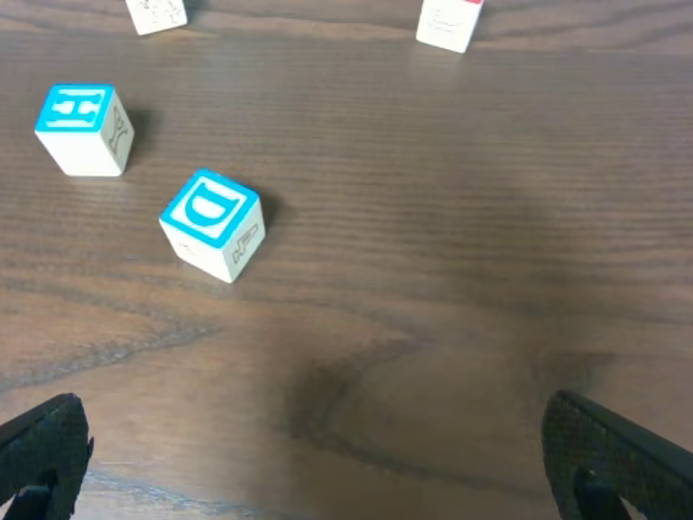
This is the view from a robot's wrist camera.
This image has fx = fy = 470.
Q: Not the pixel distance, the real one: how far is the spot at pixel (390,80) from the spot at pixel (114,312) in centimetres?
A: About 18.2 centimeters.
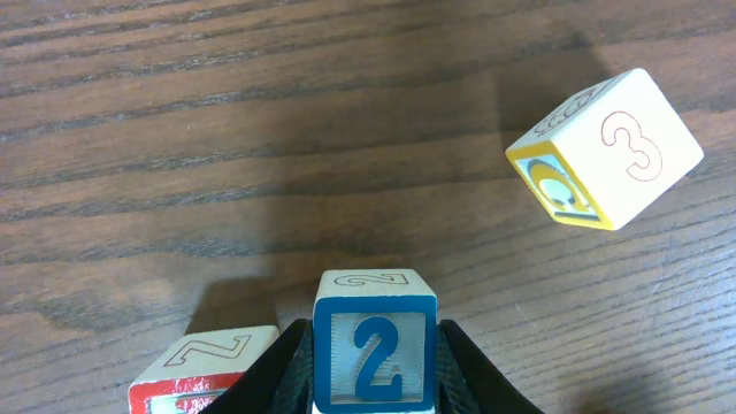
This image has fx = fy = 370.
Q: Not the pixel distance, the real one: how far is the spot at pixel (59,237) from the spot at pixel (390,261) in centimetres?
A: About 10.2 centimeters.
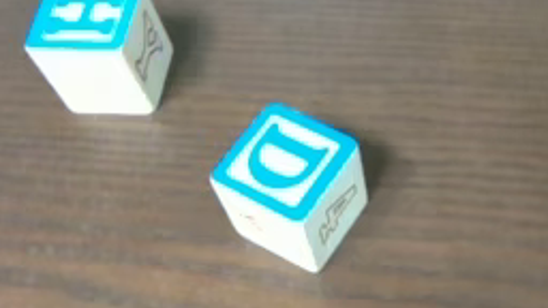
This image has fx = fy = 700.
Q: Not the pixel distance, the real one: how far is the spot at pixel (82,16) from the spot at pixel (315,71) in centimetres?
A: About 7.2 centimeters.
